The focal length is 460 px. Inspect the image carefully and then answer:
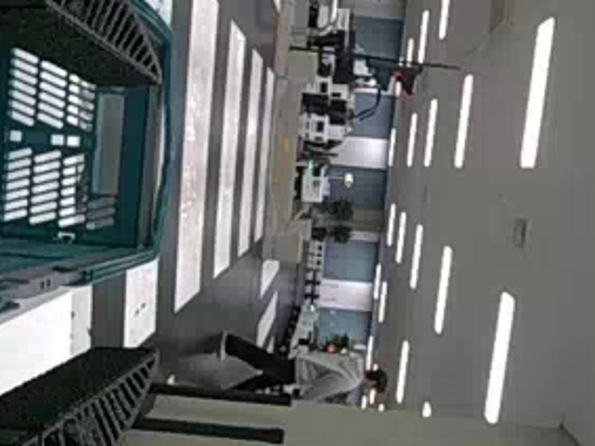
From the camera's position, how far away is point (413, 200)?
968.5cm

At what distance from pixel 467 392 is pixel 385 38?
11941 mm

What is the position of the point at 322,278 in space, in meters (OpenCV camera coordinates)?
(0.847, 1.813, 14.874)

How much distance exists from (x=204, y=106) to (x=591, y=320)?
3003 millimetres

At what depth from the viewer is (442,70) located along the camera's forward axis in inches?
312.87

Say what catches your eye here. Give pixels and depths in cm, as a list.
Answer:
- crate (127, 165): 41.0 cm

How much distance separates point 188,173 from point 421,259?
5.985 m

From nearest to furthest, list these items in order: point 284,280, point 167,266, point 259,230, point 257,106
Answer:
point 167,266
point 257,106
point 259,230
point 284,280

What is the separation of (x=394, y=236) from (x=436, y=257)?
5.201 m

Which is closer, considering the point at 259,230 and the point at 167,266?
the point at 167,266

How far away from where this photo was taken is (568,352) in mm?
2951

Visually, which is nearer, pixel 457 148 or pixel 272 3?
pixel 272 3

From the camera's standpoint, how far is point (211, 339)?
4.331m

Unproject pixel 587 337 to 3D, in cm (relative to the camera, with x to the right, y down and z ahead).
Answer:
(183.2, 72.7, 274.5)

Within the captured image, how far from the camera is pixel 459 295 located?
5.646m

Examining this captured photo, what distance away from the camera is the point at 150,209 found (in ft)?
1.373

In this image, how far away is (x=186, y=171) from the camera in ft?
10.373

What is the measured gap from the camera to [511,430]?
2.891 meters
